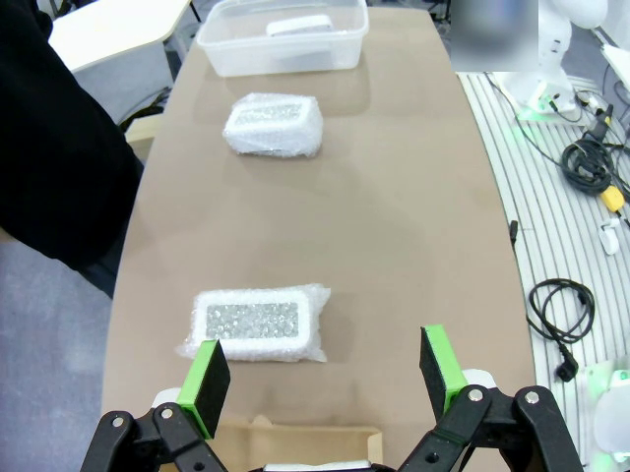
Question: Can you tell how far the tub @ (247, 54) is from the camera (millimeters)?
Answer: 606

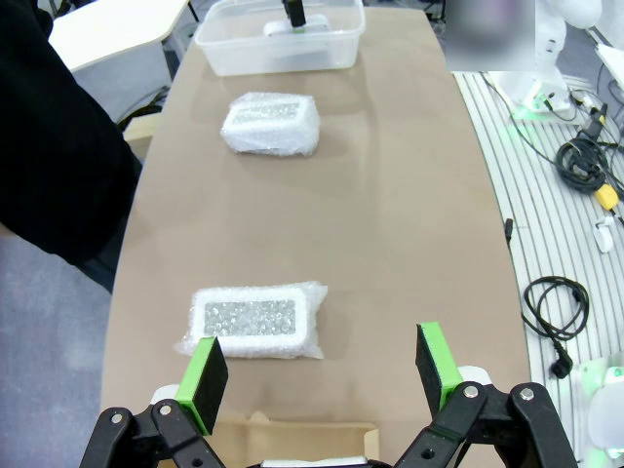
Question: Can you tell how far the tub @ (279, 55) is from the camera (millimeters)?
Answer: 610

